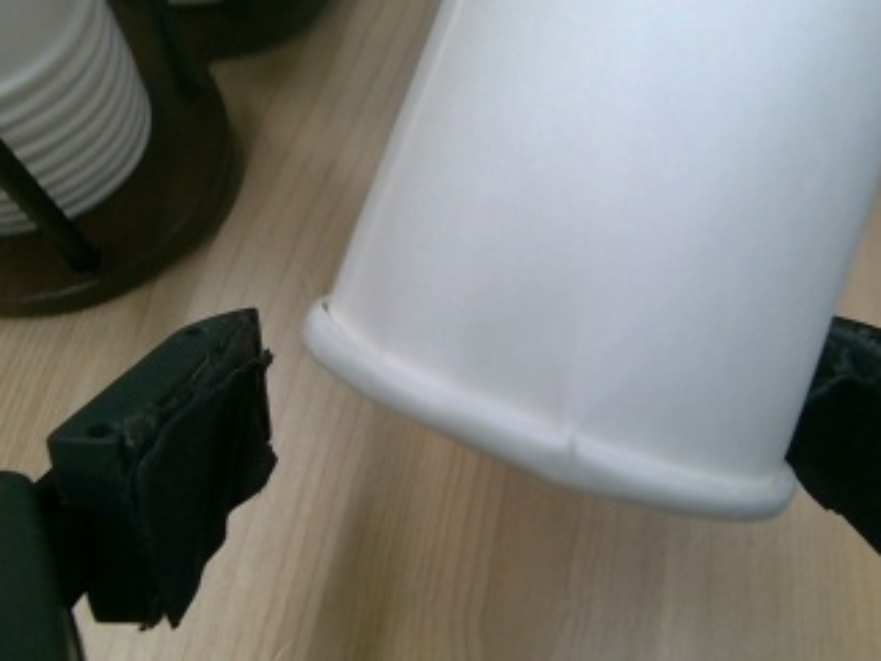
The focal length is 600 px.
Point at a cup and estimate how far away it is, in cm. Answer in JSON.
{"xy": [620, 235], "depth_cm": 6.4}
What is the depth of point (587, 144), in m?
0.063
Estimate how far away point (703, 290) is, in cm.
6.5
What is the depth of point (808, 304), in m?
0.069
